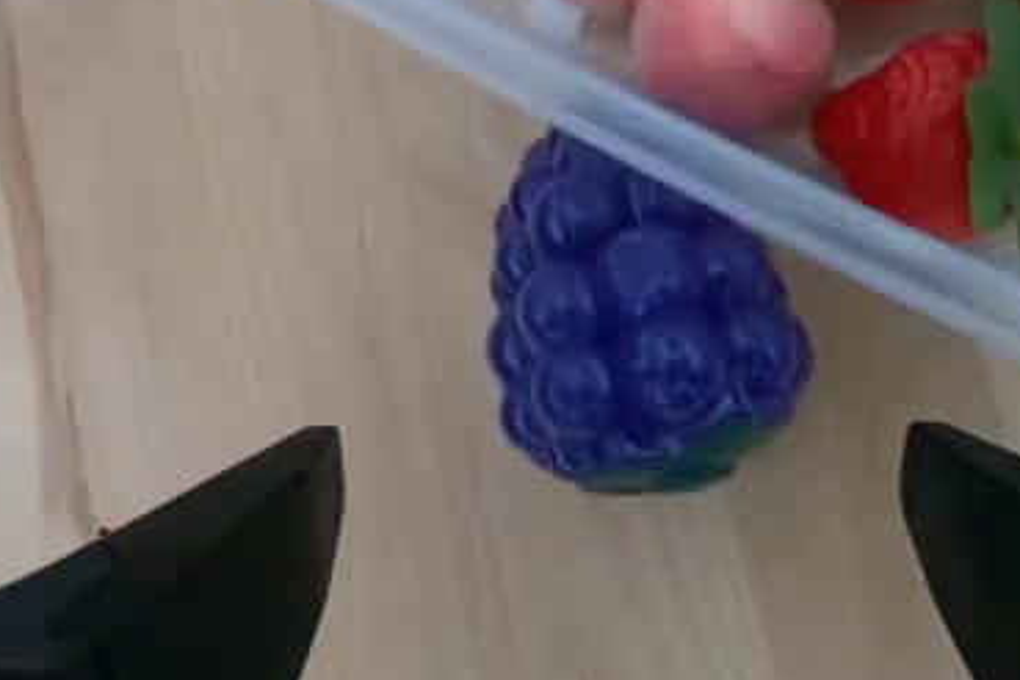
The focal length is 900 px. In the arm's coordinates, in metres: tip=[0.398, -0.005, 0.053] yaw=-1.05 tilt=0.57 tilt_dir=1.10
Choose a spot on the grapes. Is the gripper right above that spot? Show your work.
Grapes: pixel (639, 333)
Going straight down, the gripper lands at: (645, 454)
Error right in the picture: about 0.000 m
Error up in the picture: about 0.016 m
Picture right, in the arm's axes = (cos(yaw), sin(yaw)) = (cos(-1.05), sin(-1.05)) = (0.498, -0.867)
Picture up, in the arm's axes = (-sin(yaw), cos(yaw)) = (0.867, 0.498)
Move = error right * picture right + error up * picture up = 0.000 * (0.498, -0.867) + 0.016 * (0.867, 0.498) = (0.014, 0.008) m
New position = tip + move = (0.398, -0.005) + (0.014, 0.008) = (0.412, 0.003) m
Length of the move = sqrt(0.014^2 + 0.008^2) = 0.016 m
Lined up (within 0.02 m)? 0.016 < 0.02, so yes
